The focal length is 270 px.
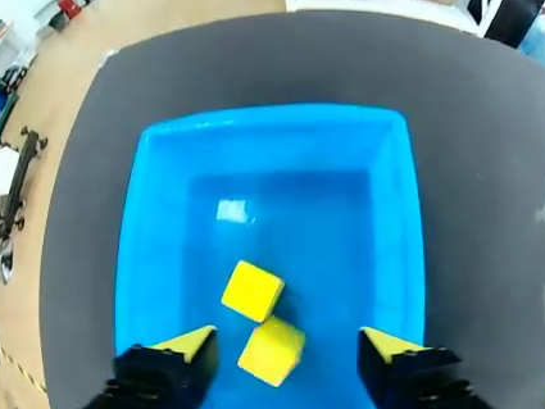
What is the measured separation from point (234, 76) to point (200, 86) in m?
0.037

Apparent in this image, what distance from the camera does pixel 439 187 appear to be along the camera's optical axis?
0.196 metres

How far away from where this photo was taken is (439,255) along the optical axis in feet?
0.592

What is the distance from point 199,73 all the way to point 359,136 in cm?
20.4

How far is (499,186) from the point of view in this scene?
18.7 cm

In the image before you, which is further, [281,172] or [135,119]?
[135,119]

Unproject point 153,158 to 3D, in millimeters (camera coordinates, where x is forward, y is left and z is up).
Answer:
(172, 82, 33)

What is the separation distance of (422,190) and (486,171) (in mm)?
79

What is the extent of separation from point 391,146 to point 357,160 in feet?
0.141

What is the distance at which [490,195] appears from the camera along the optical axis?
7.33 inches

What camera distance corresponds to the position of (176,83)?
0.273 meters

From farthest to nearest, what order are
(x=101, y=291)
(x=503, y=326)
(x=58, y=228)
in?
(x=58, y=228) → (x=101, y=291) → (x=503, y=326)

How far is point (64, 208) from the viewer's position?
0.253 m

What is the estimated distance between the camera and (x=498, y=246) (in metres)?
0.172

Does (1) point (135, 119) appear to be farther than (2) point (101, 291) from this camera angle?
Yes

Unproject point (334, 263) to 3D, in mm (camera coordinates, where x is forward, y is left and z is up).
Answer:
(191, -45, -43)

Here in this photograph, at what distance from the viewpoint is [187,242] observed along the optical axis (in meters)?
0.209

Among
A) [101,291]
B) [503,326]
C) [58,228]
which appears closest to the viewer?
[503,326]

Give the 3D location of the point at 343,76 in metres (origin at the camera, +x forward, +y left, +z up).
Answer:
(0.241, -0.068, 0.129)

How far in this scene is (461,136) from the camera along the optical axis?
8.12 inches

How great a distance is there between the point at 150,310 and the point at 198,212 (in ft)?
0.293

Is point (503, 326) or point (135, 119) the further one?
point (135, 119)

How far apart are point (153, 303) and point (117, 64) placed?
1.146 ft
